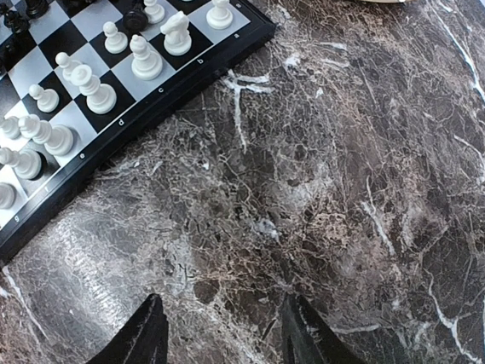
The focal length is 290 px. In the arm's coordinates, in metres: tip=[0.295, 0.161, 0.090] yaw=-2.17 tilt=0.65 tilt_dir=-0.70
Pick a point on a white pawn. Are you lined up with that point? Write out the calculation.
White pawn: pixel (47, 99)
Going straight down, the gripper lands at: (216, 270)
Gap right in the image ~ -0.110 m
Gap up in the image ~ 0.104 m
Image right, in the arm's axes = (cos(yaw), sin(yaw)) = (cos(-2.17), sin(-2.17)) = (-0.564, -0.826)
Image up, in the arm's axes = (-sin(yaw), cos(yaw)) = (0.826, -0.564)
Move = gap right * image right + gap up * image up = -0.110 * (-0.564, -0.826) + 0.104 * (0.826, -0.564) = (0.148, 0.032) m
New position = tip + move = (0.295, 0.161) + (0.148, 0.032) = (0.443, 0.193) m
Length of the move = sqrt(0.148**2 + 0.032**2) = 0.151 m
Lined up (within 0.02 m)? 0.151 >= 0.02, so no
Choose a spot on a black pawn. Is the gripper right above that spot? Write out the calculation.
Black pawn: pixel (37, 5)
Going straight down, the gripper lands at: (216, 270)
Gap right in the image ~ -0.141 m
Gap up in the image ~ 0.187 m
Image right, in the arm's axes = (cos(yaw), sin(yaw)) = (cos(-2.17), sin(-2.17)) = (-0.564, -0.826)
Image up, in the arm's axes = (-sin(yaw), cos(yaw)) = (0.826, -0.564)
Move = gap right * image right + gap up * image up = -0.141 * (-0.564, -0.826) + 0.187 * (0.826, -0.564) = (0.234, 0.011) m
New position = tip + move = (0.295, 0.161) + (0.234, 0.011) = (0.529, 0.172) m
Length of the move = sqrt(0.234**2 + 0.011**2) = 0.234 m
Lined up (within 0.02 m)? 0.234 >= 0.02, so no
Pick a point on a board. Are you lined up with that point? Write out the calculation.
Board: pixel (70, 29)
Going straight down, the gripper lands at: (216, 270)
Gap right in the image ~ -0.109 m
Gap up in the image ~ 0.164 m
Image right, in the arm's axes = (cos(yaw), sin(yaw)) = (cos(-2.17), sin(-2.17)) = (-0.564, -0.826)
Image up, in the arm's axes = (-sin(yaw), cos(yaw)) = (0.826, -0.564)
Move = gap right * image right + gap up * image up = -0.109 * (-0.564, -0.826) + 0.164 * (0.826, -0.564) = (0.197, -0.002) m
New position = tip + move = (0.295, 0.161) + (0.197, -0.002) = (0.492, 0.159) m
Length of the move = sqrt(0.197**2 + (-0.002)**2) = 0.197 m
Lined up (within 0.02 m)? 0.197 >= 0.02, so no
